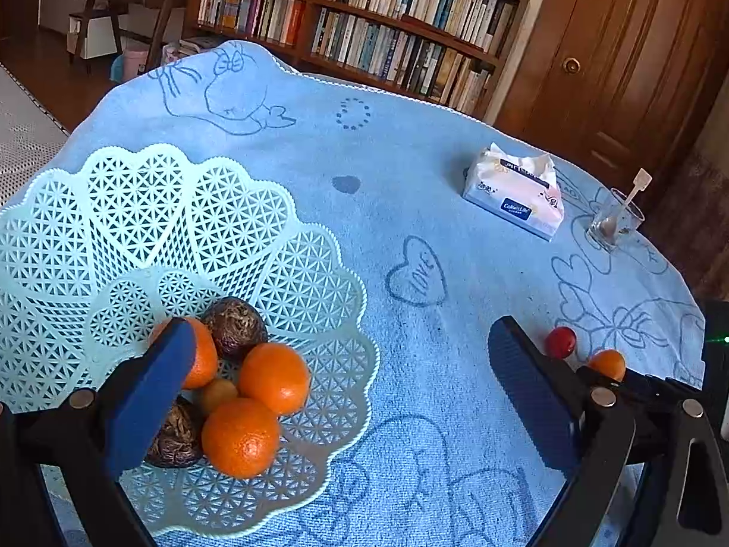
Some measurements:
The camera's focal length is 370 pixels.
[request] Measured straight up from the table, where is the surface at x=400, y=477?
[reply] Its height is 0.0 cm.
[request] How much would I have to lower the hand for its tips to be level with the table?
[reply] I'd estimate 9.9 cm.
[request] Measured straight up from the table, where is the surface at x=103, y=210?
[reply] It's 5.4 cm up.
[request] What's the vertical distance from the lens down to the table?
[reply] The camera is at 20.6 cm.
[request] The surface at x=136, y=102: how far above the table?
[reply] Its height is 5.2 cm.
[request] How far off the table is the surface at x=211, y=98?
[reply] Its height is 3.9 cm.
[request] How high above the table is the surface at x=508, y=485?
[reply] It's 0.0 cm up.
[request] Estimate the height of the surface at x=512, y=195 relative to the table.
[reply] It's 3.1 cm up.
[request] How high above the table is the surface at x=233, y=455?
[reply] Its height is 4.2 cm.
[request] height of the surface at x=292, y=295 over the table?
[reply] It's 2.0 cm up.
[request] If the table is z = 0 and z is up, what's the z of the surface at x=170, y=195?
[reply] It's 5.2 cm up.
